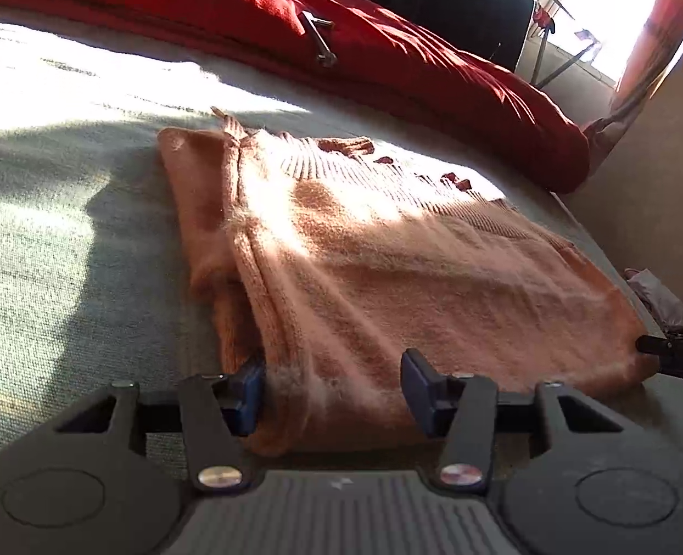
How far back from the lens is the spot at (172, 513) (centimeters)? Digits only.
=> 5.0
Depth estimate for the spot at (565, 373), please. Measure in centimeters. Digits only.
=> 25.2
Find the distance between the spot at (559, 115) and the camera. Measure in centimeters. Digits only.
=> 83.2
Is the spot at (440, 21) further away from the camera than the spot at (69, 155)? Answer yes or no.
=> yes
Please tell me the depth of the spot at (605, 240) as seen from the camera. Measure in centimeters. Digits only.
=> 163.6
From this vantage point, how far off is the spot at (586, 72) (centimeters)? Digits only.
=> 182.9
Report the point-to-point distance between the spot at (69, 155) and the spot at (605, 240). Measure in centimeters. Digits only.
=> 201.2
